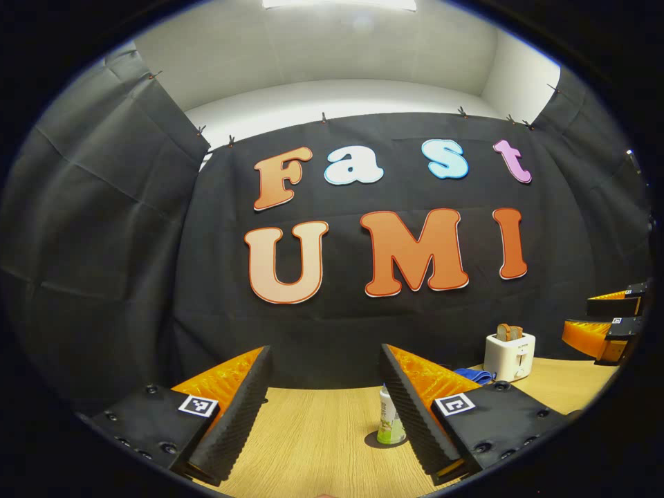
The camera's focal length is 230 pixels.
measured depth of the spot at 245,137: 1285 mm
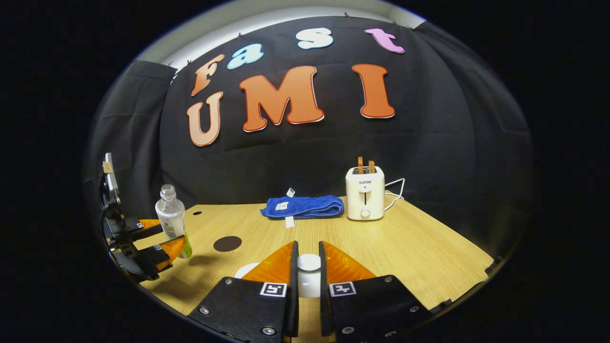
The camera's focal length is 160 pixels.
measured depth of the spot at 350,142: 592 mm
